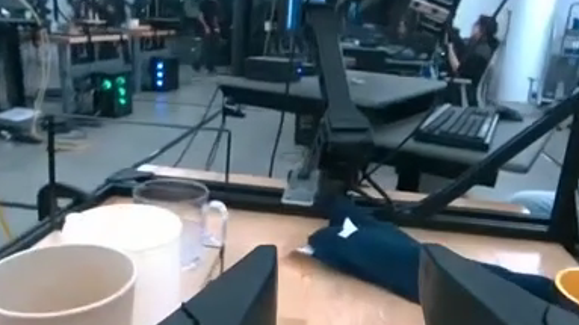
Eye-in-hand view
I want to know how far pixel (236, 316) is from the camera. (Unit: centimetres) 7.0cm
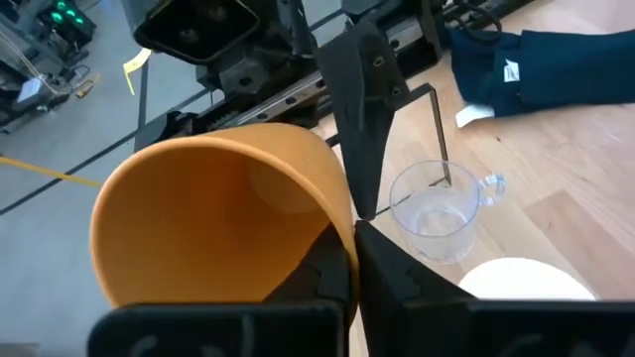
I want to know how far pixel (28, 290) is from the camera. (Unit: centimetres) 211.7cm
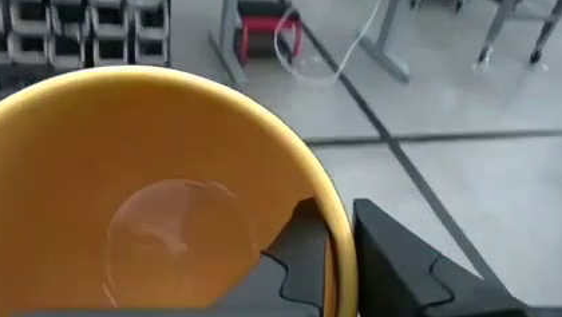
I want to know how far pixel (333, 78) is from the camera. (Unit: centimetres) 272.5cm
